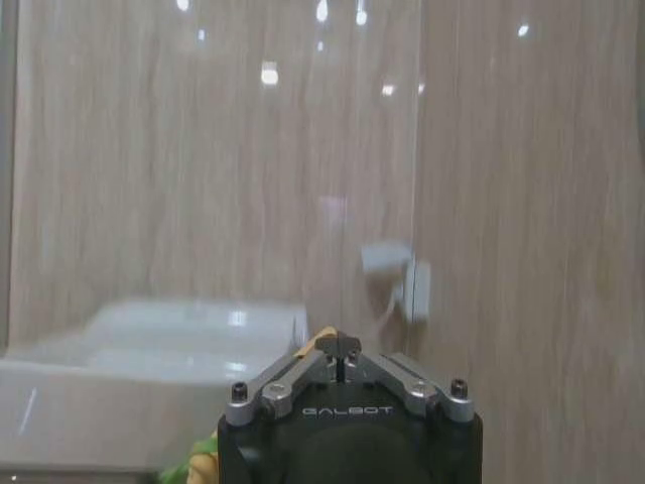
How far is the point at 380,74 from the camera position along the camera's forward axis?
800 millimetres

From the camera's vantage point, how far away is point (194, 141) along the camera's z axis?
2.578 feet

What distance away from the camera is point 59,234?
766mm

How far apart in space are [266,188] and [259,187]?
0.017m

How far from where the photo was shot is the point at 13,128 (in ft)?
2.481

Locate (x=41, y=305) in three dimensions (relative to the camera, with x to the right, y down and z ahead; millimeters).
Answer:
(-669, 107, 763)

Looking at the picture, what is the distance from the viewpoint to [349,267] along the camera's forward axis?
80.6cm

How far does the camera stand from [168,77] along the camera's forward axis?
0.780 meters

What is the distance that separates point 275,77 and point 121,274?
516 millimetres

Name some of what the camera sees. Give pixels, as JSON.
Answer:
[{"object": "band", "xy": [200, 469]}]

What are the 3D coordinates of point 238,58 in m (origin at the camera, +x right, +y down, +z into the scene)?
(-0.206, -0.339, 0.786)

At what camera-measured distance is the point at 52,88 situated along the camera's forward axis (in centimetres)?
76.5

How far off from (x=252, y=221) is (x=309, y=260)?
0.157m

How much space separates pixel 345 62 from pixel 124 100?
1.763 feet

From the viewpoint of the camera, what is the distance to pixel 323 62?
795 millimetres
